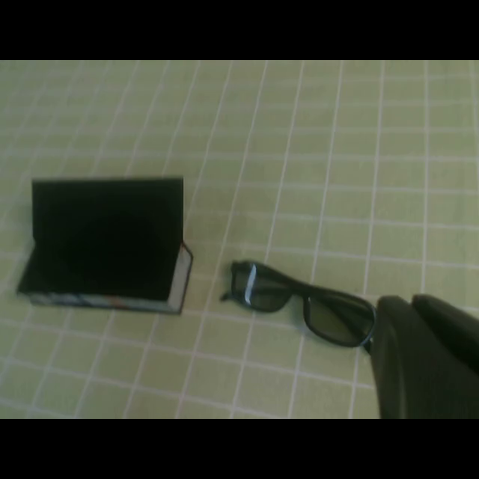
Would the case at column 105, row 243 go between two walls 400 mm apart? yes
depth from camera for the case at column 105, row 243 455 mm
